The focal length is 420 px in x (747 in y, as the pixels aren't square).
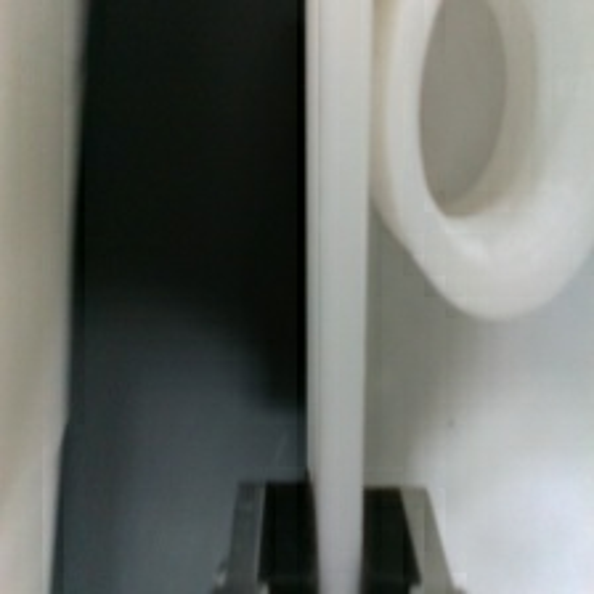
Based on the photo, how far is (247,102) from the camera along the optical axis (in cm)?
10.7

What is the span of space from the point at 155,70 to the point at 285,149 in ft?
0.112

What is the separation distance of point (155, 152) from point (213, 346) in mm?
32

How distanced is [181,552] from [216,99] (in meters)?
0.072

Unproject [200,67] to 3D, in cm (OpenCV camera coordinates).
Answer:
(-2.5, -3.2, 10.6)

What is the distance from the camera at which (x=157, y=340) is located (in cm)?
11.3

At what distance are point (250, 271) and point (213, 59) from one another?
32 mm

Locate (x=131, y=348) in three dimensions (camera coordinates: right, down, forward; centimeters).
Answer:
(-4.6, 0.9, 11.3)

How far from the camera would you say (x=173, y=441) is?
0.116 metres

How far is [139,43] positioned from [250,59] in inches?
1.09

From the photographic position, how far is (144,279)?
11.1cm

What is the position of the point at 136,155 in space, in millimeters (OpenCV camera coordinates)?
(-42, -20, 108)

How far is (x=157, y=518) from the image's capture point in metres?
0.118

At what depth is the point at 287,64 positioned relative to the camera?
10.7cm

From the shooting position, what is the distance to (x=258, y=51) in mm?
106

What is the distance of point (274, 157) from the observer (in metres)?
0.109

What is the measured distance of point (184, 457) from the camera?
11.6 centimetres
